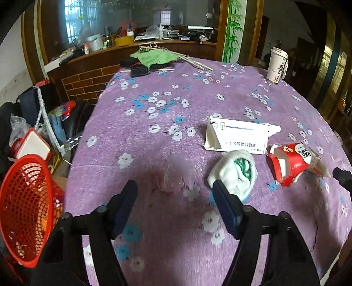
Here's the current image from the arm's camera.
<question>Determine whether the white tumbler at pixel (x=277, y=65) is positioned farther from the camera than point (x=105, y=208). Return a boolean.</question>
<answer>true</answer>
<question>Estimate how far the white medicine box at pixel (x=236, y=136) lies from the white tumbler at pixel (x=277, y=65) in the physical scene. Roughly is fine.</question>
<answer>about 22 in</answer>
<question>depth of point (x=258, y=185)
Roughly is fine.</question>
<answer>about 7 in</answer>
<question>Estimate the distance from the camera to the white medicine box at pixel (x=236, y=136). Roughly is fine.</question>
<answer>about 8 in</answer>
